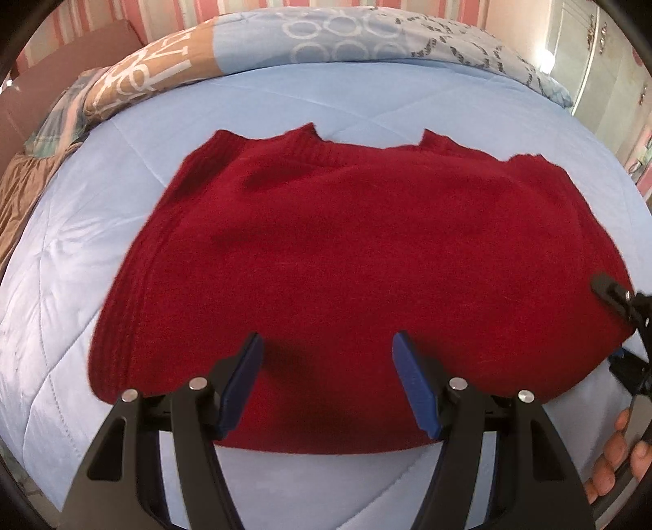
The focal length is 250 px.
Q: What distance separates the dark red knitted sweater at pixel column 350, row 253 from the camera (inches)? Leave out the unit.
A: 5.7
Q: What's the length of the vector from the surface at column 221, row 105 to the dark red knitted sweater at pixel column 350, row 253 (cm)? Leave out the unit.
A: 39.6
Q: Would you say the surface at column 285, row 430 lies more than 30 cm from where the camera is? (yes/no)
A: No.
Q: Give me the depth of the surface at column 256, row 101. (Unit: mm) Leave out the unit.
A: 338
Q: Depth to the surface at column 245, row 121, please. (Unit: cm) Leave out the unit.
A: 29.8
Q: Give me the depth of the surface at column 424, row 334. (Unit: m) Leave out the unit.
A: 0.123
